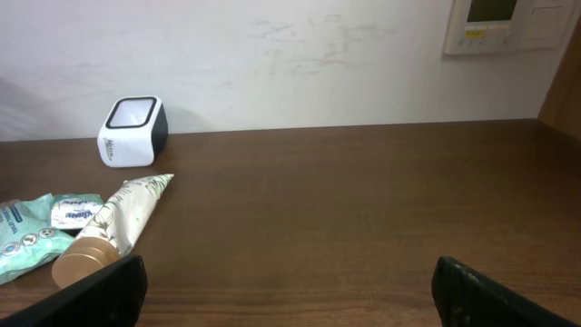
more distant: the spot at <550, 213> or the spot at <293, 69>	the spot at <293, 69>
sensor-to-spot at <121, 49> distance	54.6 centimetres
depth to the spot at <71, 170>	50.7 centimetres
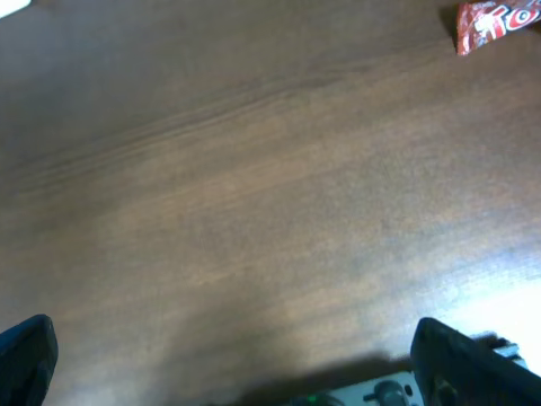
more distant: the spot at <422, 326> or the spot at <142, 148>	the spot at <142, 148>
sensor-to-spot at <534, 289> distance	39.2 centimetres
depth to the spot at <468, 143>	42.0 centimetres
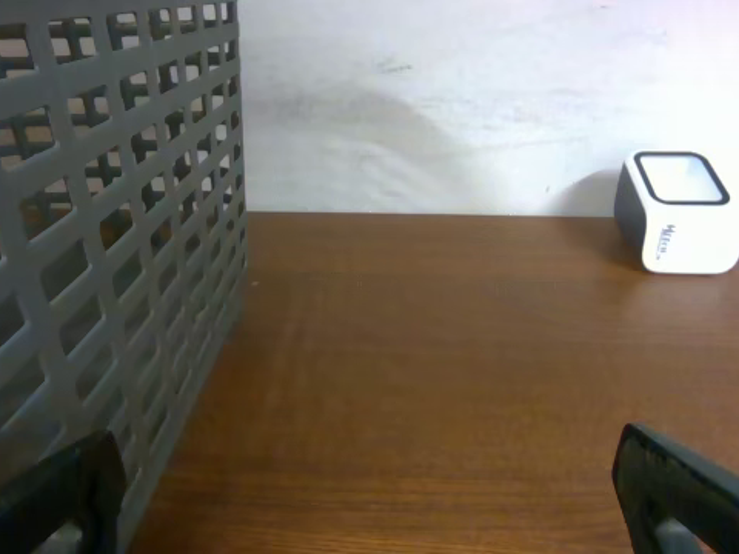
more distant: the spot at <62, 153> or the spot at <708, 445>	the spot at <708, 445>
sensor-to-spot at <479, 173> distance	60.8 centimetres
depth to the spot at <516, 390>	36.1 centimetres
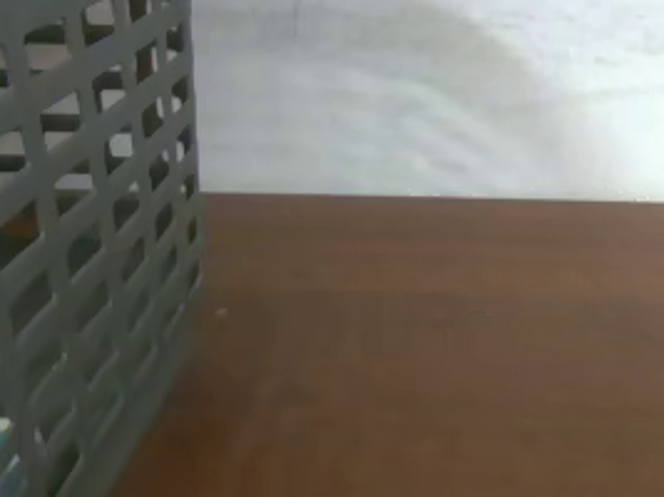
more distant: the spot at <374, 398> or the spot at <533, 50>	the spot at <533, 50>
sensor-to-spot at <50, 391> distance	27.4 centimetres
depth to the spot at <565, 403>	39.5 centimetres
